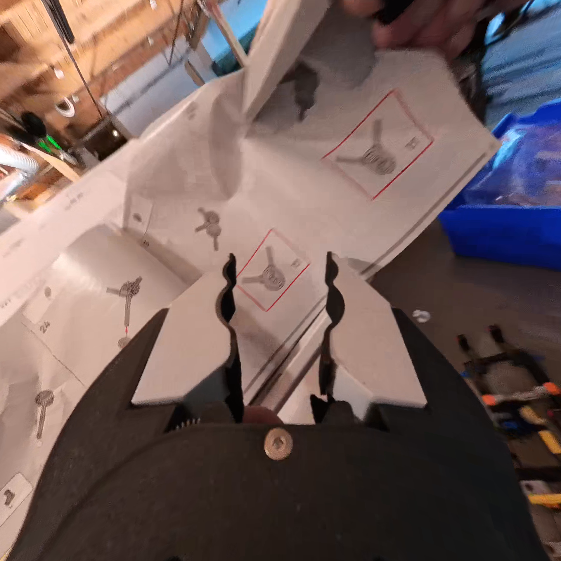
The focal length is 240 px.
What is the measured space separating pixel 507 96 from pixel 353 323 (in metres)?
2.878

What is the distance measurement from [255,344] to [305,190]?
4.94 inches

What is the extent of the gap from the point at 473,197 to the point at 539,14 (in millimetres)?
4062

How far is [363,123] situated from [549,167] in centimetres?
31.7

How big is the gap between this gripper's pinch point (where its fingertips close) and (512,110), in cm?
258.5

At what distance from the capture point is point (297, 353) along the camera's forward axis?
0.605ft

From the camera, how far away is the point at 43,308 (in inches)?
7.44

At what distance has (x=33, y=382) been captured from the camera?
179 millimetres

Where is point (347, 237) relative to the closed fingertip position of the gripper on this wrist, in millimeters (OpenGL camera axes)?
(48, 15, -16)

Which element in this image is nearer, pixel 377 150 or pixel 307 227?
pixel 377 150

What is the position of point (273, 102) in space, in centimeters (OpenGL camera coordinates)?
(-0.5, 11.0, -14.6)

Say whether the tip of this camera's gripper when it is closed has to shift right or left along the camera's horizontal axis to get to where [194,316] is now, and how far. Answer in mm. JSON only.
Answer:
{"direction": "left", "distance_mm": 32}

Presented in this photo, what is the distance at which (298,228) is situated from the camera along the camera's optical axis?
186 mm

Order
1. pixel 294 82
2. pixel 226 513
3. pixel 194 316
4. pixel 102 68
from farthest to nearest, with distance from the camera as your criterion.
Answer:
pixel 102 68, pixel 294 82, pixel 194 316, pixel 226 513

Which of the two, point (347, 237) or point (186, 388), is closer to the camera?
point (186, 388)

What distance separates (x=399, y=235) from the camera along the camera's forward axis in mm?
155

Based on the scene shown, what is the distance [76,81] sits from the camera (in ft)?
14.552

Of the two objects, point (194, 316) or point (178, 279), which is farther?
point (178, 279)

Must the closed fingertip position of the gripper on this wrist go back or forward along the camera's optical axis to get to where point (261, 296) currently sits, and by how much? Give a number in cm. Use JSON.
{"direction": "forward", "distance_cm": 5.6}

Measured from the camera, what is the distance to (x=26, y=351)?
18.4 centimetres

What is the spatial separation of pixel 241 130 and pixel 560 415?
34.3cm

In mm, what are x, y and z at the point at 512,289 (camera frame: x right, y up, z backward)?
(288, -11, -292)

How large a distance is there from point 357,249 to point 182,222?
14.6 centimetres

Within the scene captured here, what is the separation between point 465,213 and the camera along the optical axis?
0.954 ft

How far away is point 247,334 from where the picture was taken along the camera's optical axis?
196 millimetres

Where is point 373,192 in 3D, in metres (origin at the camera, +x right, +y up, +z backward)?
(0.062, 0.058, -0.155)

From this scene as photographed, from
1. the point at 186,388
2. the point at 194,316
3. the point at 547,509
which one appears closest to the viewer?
the point at 186,388
